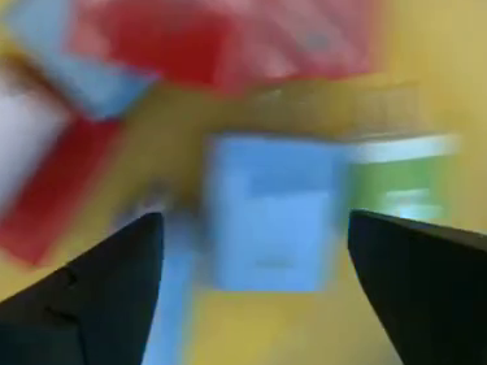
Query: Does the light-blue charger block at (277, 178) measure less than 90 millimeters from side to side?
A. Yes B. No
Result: A
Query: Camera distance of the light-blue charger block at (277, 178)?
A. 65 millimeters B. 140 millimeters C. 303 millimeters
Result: B
